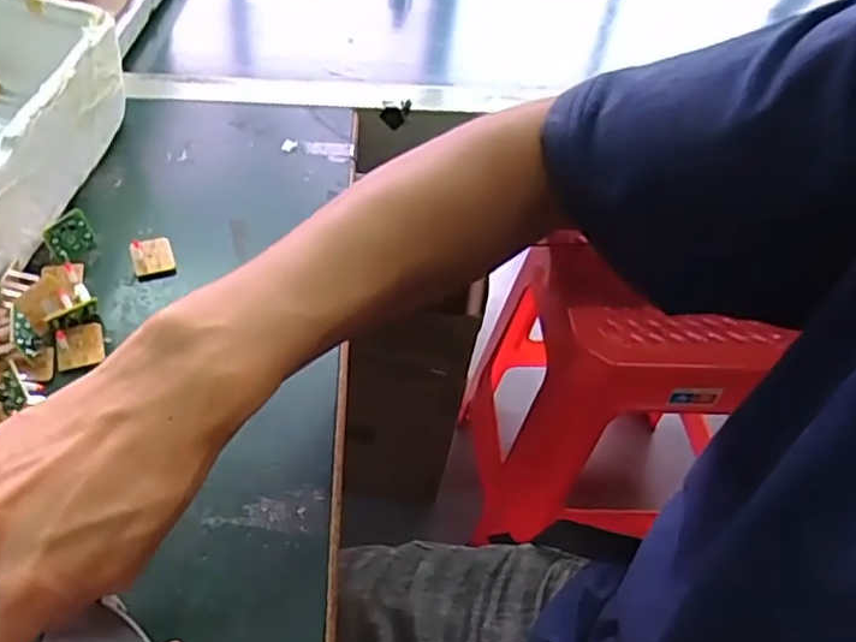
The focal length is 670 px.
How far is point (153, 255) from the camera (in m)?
0.414
